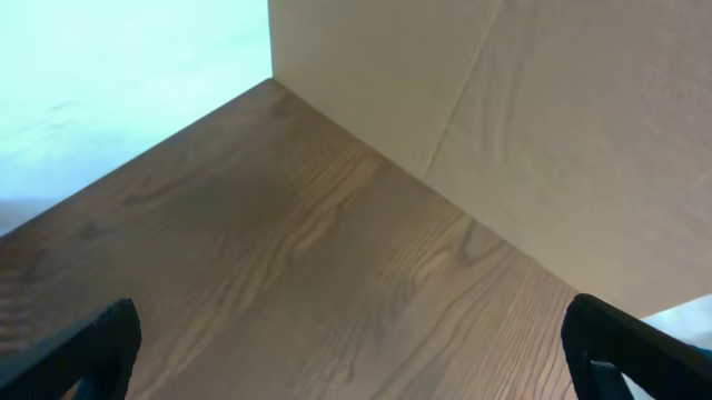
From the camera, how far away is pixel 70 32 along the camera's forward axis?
1.516ft

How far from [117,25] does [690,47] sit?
669mm

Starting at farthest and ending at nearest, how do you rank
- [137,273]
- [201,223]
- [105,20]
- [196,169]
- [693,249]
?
[196,169] > [201,223] > [137,273] > [105,20] > [693,249]

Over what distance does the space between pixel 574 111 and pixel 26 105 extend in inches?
27.59

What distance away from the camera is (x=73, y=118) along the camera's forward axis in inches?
20.84

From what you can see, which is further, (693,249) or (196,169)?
(196,169)

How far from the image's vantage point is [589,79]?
1.317 feet

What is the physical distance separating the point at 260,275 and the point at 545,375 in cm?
45.1

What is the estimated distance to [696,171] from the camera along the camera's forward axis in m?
0.388

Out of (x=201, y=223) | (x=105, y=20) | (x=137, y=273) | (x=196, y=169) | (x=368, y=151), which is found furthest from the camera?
(x=368, y=151)

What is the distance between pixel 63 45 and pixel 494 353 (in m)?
0.732

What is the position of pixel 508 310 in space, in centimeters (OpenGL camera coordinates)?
(25.0, -17.9, -57.5)

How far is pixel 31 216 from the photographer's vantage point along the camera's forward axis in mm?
568

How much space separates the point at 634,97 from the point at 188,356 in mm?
625

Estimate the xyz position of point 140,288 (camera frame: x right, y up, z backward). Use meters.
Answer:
(-0.313, -0.133, -0.529)

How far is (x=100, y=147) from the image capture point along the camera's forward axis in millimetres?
591

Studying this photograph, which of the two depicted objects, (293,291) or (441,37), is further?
(293,291)

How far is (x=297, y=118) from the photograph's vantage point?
0.755 meters

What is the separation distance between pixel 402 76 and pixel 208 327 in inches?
18.71

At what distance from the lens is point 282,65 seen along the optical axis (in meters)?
0.761

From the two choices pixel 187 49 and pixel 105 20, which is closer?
pixel 105 20

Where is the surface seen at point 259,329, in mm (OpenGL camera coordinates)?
(-133, -188, -517)

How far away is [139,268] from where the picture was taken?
545mm
